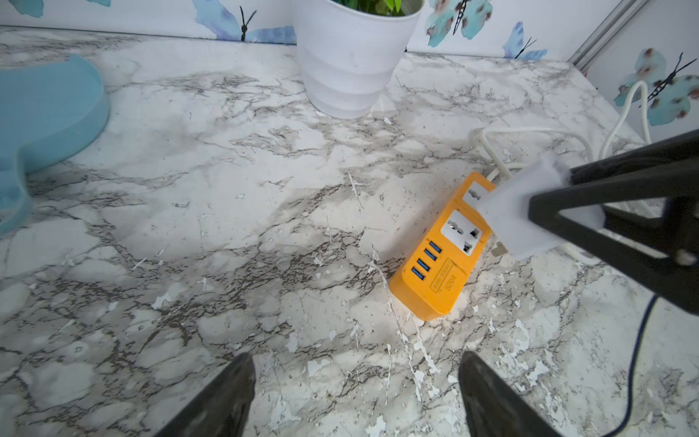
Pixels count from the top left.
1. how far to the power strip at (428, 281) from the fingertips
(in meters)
About 0.125 metres from the power strip at (428, 281).
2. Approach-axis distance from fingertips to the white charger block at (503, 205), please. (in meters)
It's 0.086 metres.
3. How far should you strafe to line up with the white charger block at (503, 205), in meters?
0.099 metres right, approximately.
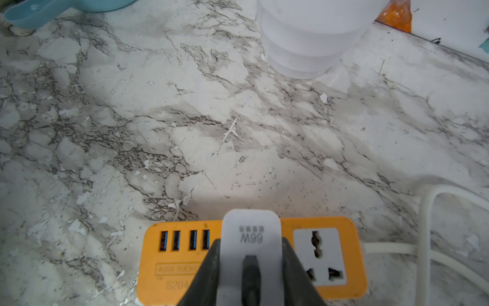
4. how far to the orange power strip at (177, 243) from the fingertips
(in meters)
About 0.064 metres from the orange power strip at (177, 243).
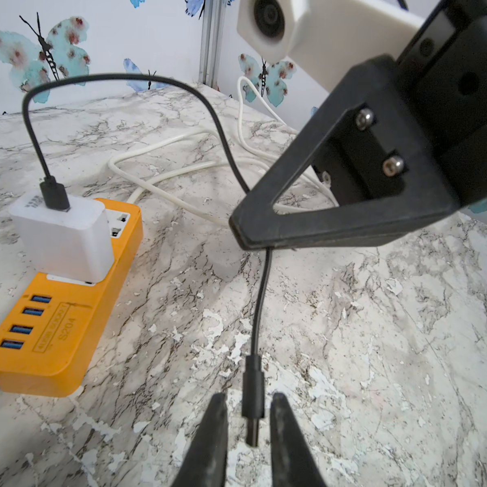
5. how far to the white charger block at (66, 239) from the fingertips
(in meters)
About 0.150 metres from the white charger block at (66, 239).
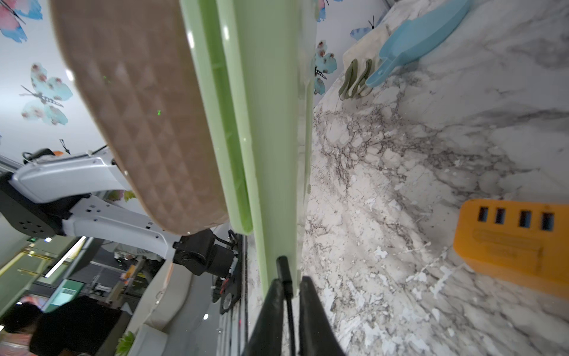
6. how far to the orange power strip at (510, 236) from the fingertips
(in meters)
About 0.163 metres from the orange power strip at (510, 236).
